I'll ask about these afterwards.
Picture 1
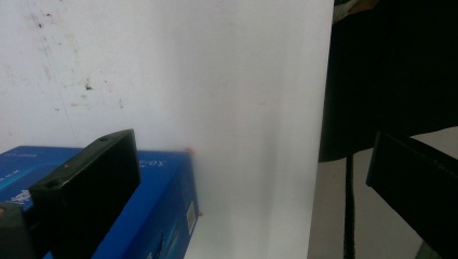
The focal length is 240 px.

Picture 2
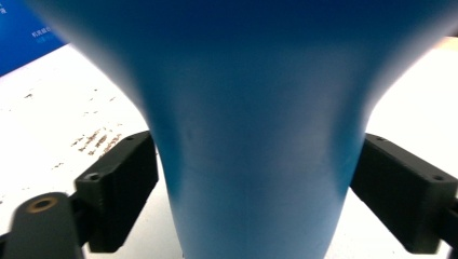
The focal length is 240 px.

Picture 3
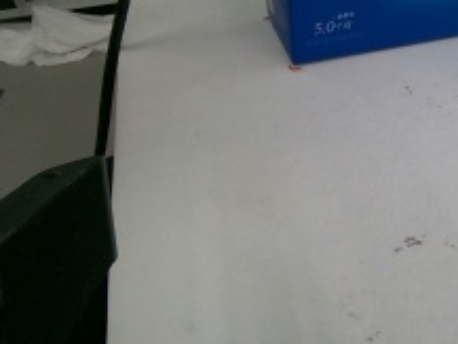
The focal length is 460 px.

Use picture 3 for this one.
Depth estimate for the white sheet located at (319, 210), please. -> 26.9 centimeters
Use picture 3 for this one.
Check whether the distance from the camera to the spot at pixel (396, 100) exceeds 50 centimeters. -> No
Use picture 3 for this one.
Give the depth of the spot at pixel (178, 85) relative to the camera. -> 38.3 centimeters
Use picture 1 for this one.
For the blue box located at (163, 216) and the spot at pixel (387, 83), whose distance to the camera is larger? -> The spot at pixel (387, 83)
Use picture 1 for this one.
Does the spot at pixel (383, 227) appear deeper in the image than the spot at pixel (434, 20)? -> Yes
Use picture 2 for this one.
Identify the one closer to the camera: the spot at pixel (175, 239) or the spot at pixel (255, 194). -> The spot at pixel (255, 194)
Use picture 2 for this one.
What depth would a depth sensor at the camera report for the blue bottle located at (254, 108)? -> 4.5 centimeters
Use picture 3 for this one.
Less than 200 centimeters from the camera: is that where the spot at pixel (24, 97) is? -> Yes
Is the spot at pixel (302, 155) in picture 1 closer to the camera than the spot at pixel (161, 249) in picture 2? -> No
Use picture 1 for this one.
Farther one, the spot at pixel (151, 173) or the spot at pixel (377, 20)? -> The spot at pixel (377, 20)
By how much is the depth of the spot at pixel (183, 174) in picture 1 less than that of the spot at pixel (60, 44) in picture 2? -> 9.5 centimeters
